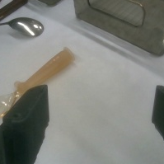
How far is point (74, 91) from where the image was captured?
210 mm

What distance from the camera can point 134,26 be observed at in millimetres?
220

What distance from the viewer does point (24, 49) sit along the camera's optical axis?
258 millimetres

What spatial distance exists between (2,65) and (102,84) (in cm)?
13.9

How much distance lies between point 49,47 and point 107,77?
0.318 ft

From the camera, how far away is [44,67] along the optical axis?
220mm

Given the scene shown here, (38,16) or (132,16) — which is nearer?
(132,16)

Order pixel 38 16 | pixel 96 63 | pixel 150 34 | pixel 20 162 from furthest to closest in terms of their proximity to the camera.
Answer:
pixel 38 16 > pixel 96 63 > pixel 150 34 > pixel 20 162

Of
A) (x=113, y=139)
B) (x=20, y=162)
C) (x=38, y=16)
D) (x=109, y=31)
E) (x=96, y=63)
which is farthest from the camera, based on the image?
(x=38, y=16)

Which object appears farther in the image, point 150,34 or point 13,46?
point 13,46

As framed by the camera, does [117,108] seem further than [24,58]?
No

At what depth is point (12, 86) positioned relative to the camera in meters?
0.223

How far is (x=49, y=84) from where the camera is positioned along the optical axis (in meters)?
0.219

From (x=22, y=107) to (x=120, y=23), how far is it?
7.63 inches

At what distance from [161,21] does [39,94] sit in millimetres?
163

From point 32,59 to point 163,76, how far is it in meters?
0.170

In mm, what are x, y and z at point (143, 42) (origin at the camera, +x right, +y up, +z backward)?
(79, 50, -227)

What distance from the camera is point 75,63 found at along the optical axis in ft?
0.773

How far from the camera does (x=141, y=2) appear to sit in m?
0.191

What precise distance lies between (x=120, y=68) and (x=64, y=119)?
9.4cm

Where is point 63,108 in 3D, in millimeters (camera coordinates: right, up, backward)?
(-20, -29, -199)

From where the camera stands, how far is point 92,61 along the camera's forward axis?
0.771ft

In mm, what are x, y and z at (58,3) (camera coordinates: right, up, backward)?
(-41, 138, -318)
